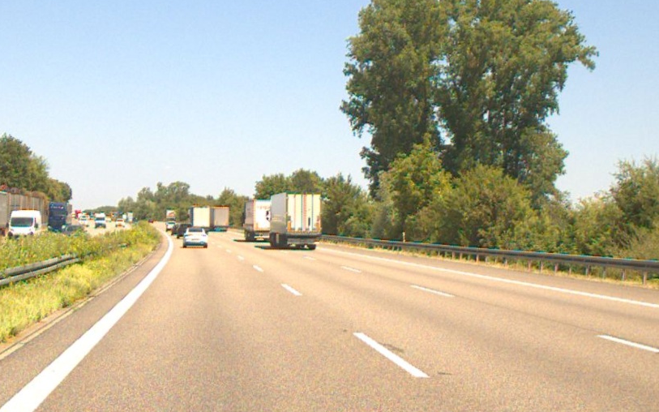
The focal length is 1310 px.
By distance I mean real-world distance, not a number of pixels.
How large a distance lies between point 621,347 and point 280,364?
5369 mm

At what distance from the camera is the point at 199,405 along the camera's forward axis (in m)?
11.5

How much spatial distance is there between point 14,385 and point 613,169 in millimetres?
42150

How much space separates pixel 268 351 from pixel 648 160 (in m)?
38.1

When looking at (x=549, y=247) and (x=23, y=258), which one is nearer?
(x=23, y=258)

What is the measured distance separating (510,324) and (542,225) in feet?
169

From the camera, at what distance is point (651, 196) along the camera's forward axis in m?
51.4

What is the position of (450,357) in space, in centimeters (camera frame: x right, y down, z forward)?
(147, 177, 1616)

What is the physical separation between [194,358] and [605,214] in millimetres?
38040

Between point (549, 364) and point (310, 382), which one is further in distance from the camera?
point (549, 364)

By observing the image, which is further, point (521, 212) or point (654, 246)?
point (521, 212)

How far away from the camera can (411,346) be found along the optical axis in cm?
1739

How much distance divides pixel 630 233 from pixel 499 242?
1854 cm

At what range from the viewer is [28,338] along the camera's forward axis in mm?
18326

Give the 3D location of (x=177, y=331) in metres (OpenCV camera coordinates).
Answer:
(-2.26, 1.78, 19.38)

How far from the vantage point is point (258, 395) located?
1215cm

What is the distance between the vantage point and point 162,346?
1697 centimetres

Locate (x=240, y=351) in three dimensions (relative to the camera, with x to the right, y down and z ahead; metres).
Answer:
(-1.12, 1.75, 16.38)

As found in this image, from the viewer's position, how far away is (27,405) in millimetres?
11189

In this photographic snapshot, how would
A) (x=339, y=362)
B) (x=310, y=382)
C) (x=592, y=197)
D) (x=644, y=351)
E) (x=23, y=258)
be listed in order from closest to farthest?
(x=310, y=382), (x=339, y=362), (x=644, y=351), (x=23, y=258), (x=592, y=197)

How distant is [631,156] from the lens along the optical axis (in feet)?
172

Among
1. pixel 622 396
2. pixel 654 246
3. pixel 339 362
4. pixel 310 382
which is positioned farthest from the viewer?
pixel 654 246

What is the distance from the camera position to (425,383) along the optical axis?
13.4m
